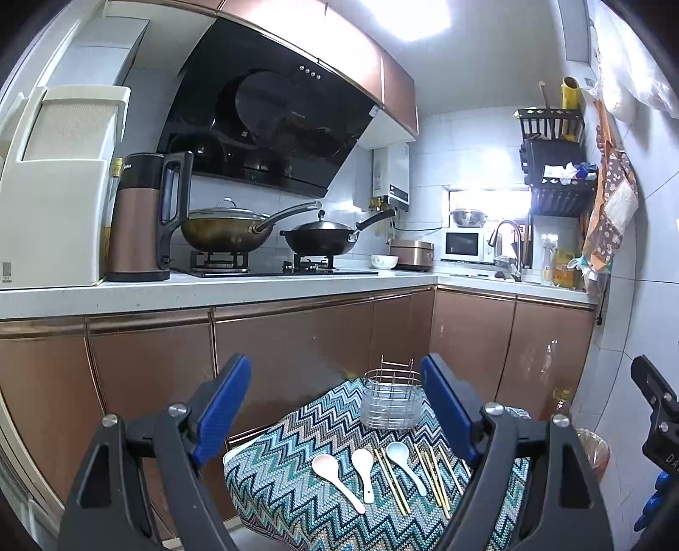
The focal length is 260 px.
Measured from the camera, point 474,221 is one hundred sixty-five centimetres away.
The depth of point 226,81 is sixty-two centimetres.
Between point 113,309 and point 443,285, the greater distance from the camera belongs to point 443,285.
